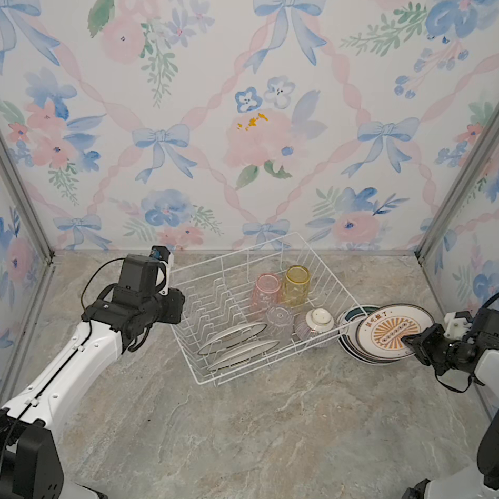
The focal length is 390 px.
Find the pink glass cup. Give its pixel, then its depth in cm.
(266, 299), 103.2 cm
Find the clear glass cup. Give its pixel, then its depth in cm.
(276, 325), 93.2 cm
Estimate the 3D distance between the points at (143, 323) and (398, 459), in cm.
63.0
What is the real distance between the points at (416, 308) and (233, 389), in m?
0.49
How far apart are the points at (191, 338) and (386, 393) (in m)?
0.49
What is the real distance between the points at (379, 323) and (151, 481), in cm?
65.8
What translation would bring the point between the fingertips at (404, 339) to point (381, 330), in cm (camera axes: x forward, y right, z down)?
4.6, -3.5, -1.7
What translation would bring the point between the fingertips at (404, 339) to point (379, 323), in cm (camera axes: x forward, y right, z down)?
6.6, -3.0, -3.2
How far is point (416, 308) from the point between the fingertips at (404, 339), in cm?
9.3
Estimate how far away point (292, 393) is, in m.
0.94
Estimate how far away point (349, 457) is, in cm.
84.9
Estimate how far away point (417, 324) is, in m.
0.94
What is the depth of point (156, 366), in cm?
98.5
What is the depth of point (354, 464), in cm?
84.1
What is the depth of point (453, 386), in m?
0.76
